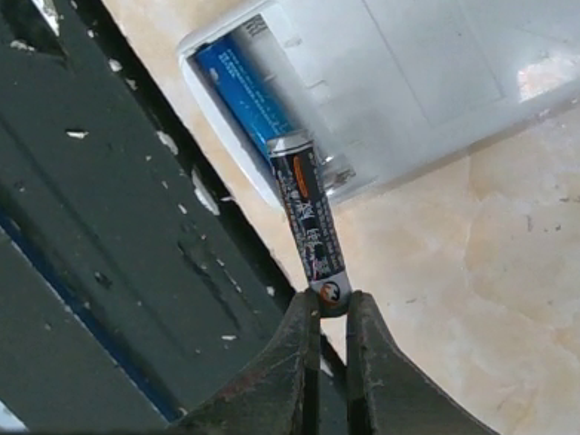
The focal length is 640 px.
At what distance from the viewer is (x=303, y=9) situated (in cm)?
14.1

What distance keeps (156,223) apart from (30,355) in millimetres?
71

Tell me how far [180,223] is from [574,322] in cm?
12.1

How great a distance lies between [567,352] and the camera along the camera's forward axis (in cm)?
18.8

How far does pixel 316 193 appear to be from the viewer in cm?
13.8

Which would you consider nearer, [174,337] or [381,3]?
[381,3]

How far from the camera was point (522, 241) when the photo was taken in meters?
0.17

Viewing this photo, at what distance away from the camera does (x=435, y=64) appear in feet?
0.46

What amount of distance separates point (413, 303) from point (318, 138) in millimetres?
65

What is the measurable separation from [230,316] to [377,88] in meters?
0.10

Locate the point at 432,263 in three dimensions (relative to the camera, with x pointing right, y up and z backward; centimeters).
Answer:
(4.2, -1.3, -18.4)

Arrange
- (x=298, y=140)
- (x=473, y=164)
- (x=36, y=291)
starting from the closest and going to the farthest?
(x=298, y=140), (x=473, y=164), (x=36, y=291)

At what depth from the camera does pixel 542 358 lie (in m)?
0.19

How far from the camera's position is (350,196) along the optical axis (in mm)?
163

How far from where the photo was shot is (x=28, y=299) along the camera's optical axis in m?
0.21

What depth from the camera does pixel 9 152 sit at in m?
0.19

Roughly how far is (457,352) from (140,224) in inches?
4.12

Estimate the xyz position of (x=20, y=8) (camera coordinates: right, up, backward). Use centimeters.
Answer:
(-6.9, 5.4, -17.2)

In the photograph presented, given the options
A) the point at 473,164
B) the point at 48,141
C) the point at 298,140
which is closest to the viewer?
the point at 298,140

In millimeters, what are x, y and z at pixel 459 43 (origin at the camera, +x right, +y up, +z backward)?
(37, 37, -135)

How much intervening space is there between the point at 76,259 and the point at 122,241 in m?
0.02

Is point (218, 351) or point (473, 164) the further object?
point (218, 351)
